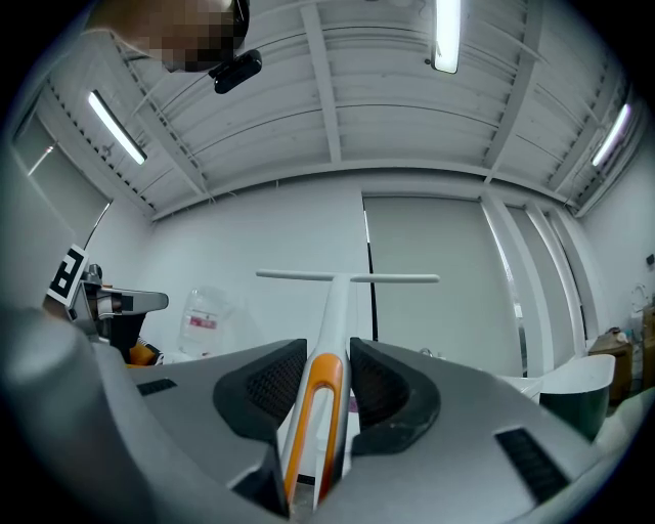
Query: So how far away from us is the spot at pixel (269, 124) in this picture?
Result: 1.15 m.
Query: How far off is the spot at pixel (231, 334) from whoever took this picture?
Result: 0.95 m.
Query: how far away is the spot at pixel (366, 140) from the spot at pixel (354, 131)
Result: 0.16 m.
